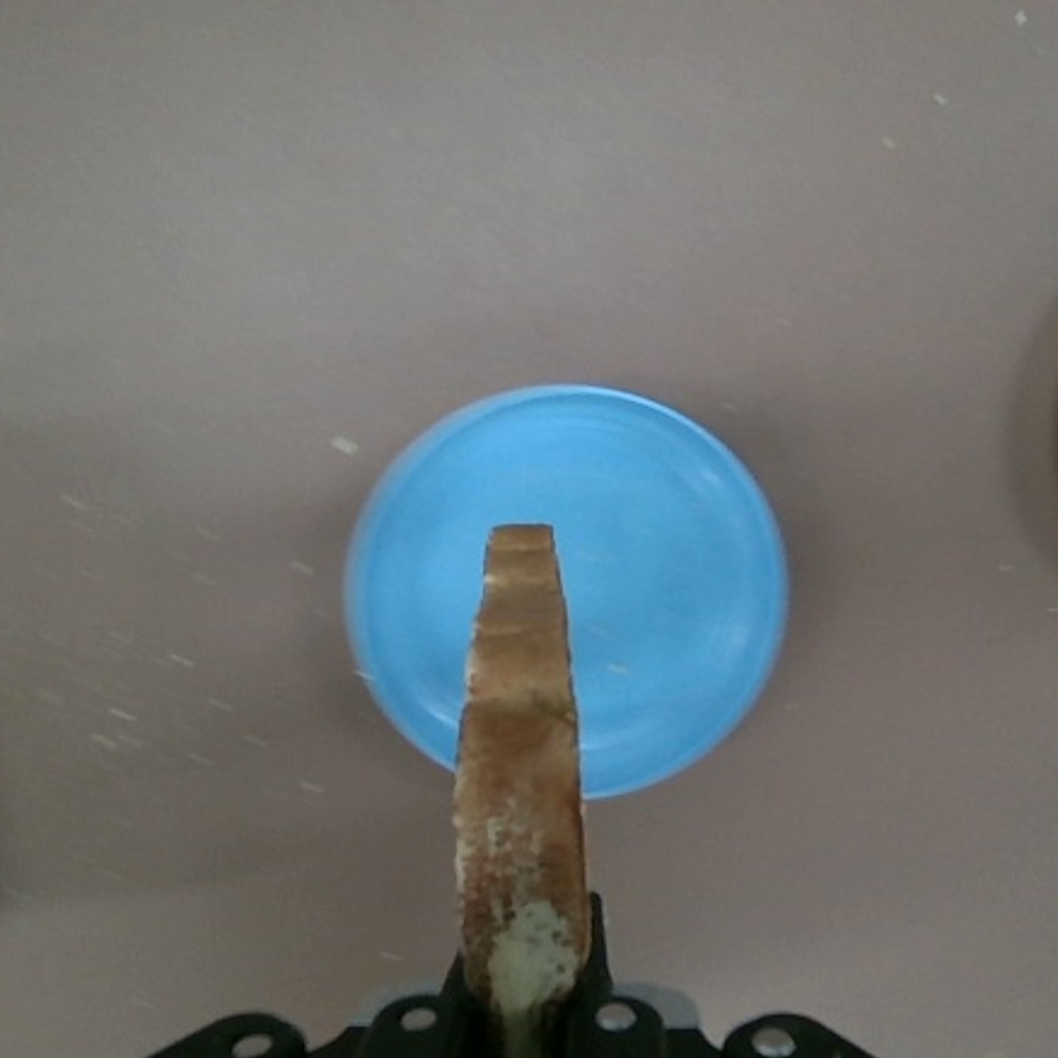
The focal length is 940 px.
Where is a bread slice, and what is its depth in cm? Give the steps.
Location: (522, 882)
Edge pixels: (457, 846), (580, 838)
Apparent size = sqrt((580 - 457)**2 + (846 - 838)**2) = 123 px
Physical size ~ 1.6 cm
Distance from the camera = focal length * physical size / apparent size = 940 * 1.6 / 123 = 12.2 cm
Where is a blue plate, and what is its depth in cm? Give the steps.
Location: (663, 518)
Edge pixels: (354, 541), (782, 631)
Apparent size = sqrt((782 - 354)**2 + (631 - 541)**2) = 437 px
Physical size ~ 20.5 cm
Distance from the camera = focal length * physical size / apparent size = 940 * 20.5 / 437 = 44.1 cm
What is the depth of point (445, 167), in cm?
40.0
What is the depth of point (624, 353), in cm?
42.8
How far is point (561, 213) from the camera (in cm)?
40.9
